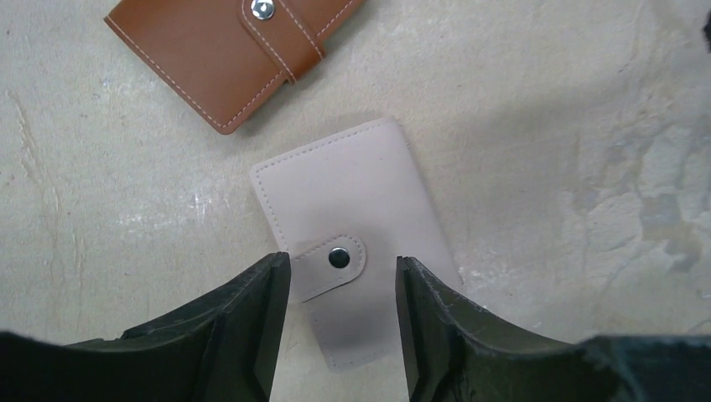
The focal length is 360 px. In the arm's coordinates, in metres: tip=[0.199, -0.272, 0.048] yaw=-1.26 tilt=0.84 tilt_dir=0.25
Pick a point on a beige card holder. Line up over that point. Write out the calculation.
Beige card holder: at (344, 198)
Where the gripper would land: (340, 256)
Offset right in the picture ≈ 0.001 m
Offset up in the picture ≈ 0.027 m
Picture right, in the arm's axes = (cos(yaw), sin(yaw)) = (cos(-1.26), sin(-1.26)) = (0.306, -0.952)
Picture up, in the arm's axes = (-sin(yaw), cos(yaw)) = (0.952, 0.306)
Move = offset right * picture right + offset up * picture up = 0.001 * (0.306, -0.952) + 0.027 * (0.952, 0.306) = (0.026, 0.007) m
Target = tip + move = (0.199, -0.272) + (0.026, 0.007) = (0.225, -0.265) m
Length of the move = sqrt(0.026^2 + 0.007^2) = 0.027 m
Lined up already (within 0.02 m)? 0.027 >= 0.02, so no
